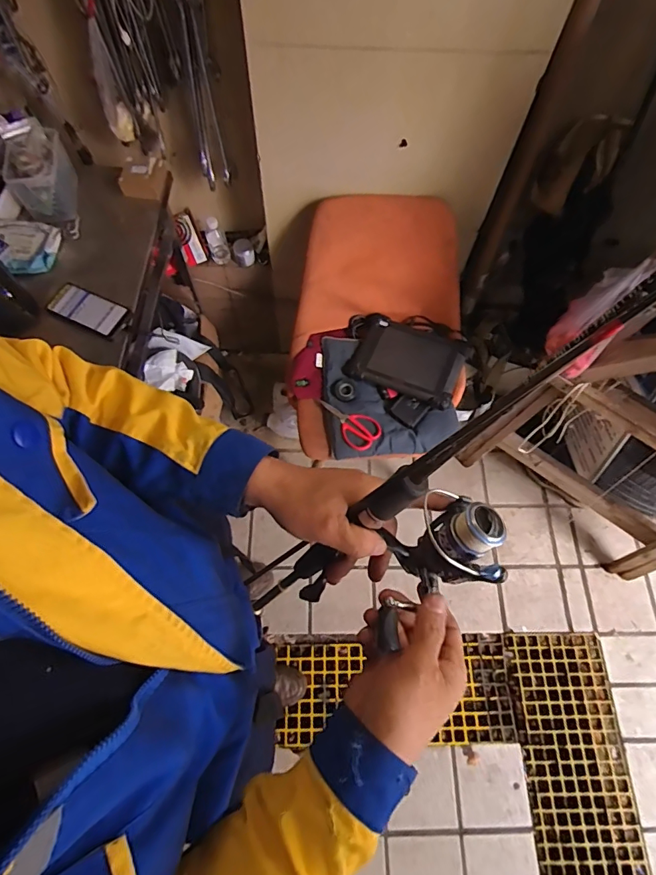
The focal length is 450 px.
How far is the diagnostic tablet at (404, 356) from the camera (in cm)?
124.8
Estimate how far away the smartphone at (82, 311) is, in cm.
91.0
